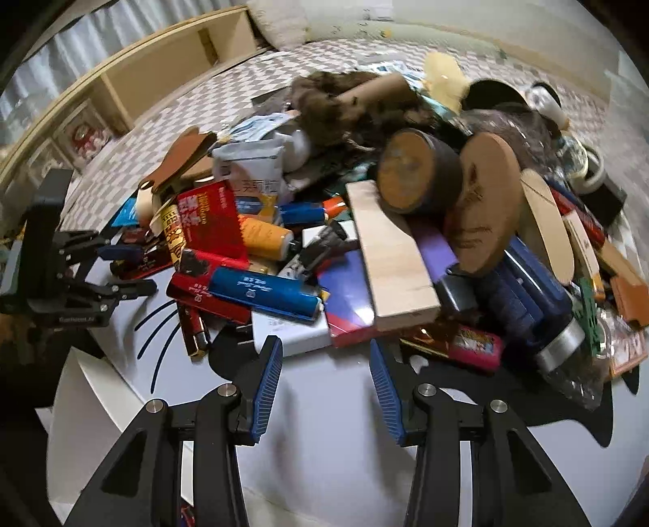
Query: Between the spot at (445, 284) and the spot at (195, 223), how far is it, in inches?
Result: approx 7.1in
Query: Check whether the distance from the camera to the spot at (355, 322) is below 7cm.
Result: No.
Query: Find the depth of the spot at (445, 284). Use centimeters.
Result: Close to 12.3cm.
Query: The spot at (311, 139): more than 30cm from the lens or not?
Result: No.
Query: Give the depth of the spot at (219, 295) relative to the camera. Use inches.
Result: 6.4in from the camera.
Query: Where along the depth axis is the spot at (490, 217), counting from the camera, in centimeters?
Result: 11.2cm or so.
